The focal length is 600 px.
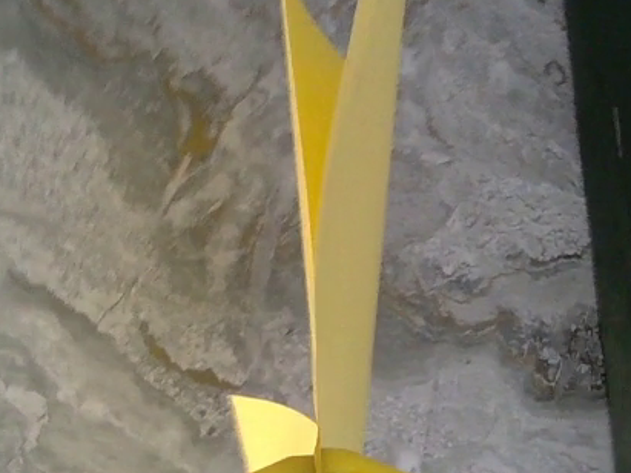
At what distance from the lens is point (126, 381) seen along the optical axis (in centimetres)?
18.6

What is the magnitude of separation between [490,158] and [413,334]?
85 millimetres

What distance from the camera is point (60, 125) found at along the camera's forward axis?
7.20 inches

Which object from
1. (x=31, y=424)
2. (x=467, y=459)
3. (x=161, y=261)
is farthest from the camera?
(x=467, y=459)

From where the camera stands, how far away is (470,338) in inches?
9.84

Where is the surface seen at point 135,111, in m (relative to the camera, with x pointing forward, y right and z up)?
(0.194, -0.058, 0.040)

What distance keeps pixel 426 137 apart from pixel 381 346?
87 millimetres

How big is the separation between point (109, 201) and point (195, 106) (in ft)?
0.143

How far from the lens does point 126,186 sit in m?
0.191

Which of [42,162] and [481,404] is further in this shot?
[481,404]

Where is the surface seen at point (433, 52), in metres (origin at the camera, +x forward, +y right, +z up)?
(0.252, 0.049, 0.076)

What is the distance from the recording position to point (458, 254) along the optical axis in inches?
9.85

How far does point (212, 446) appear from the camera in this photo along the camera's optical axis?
196 mm

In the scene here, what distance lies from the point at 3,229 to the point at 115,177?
36mm

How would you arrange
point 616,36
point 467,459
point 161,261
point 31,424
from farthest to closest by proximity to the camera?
point 616,36, point 467,459, point 161,261, point 31,424

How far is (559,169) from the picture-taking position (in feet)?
0.924

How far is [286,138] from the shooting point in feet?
0.715

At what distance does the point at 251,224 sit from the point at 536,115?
5.93 inches

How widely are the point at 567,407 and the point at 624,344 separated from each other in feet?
0.130

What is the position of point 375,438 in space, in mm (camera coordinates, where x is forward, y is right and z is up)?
(225, 23, -77)

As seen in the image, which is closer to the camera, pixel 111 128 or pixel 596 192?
pixel 111 128

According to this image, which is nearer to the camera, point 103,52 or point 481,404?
point 103,52

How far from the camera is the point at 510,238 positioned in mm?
264
